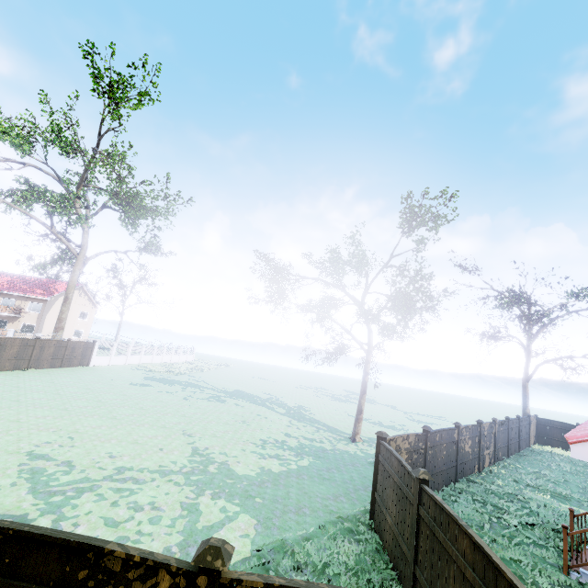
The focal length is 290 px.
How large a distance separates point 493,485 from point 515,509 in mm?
1930

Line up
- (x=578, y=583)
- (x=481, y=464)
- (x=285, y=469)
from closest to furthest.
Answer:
(x=578, y=583) < (x=285, y=469) < (x=481, y=464)

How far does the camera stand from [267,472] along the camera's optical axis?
36.1 ft

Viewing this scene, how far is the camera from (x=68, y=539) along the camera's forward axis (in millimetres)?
2857

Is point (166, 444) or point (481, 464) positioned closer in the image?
point (166, 444)

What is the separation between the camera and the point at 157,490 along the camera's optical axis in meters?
8.57

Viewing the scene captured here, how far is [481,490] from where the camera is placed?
12.5 m

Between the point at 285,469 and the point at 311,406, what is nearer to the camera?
the point at 285,469

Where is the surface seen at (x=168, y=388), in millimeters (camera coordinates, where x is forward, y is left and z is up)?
(24500, 10451, -7848)

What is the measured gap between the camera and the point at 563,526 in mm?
7816

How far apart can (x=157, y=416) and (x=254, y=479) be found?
8.18 meters

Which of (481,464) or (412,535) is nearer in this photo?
(412,535)

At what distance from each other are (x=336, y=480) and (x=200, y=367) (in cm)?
3936

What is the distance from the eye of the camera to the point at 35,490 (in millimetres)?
7629

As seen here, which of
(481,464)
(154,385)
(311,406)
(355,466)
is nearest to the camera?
(355,466)

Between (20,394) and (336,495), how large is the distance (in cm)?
1731

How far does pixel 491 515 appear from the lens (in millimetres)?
10180

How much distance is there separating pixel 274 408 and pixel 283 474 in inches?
498

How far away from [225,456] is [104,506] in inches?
201

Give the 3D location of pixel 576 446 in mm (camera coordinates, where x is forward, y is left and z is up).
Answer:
(5070, -4872, -2638)

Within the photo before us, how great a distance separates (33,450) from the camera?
32.0 feet

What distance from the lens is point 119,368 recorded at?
3120 cm

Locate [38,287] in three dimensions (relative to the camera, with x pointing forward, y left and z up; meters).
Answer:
(43.44, 37.80, 1.02)
